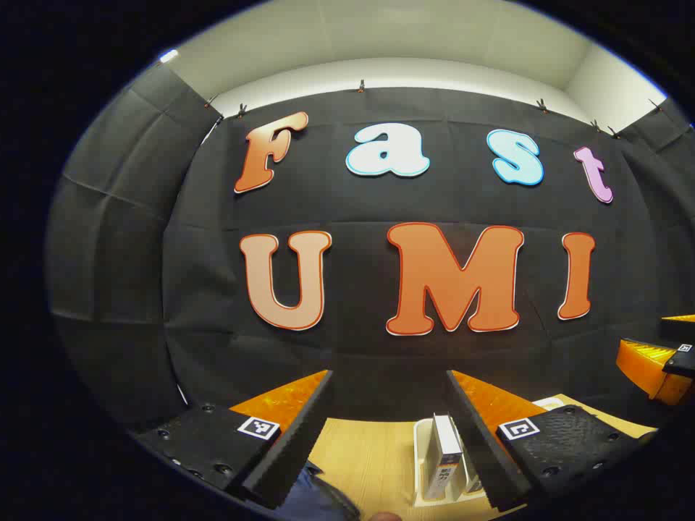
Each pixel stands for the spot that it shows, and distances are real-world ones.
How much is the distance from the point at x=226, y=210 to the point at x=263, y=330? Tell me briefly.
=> Around 0.466 metres, point to point.
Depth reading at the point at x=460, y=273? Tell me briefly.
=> About 0.532 metres from the camera.
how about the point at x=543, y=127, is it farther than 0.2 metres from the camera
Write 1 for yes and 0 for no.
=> 1
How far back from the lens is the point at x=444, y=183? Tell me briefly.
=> Depth: 0.559 metres.
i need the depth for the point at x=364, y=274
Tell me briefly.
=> Close to 0.593 metres.
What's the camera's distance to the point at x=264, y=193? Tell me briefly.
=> 0.669 metres or so.
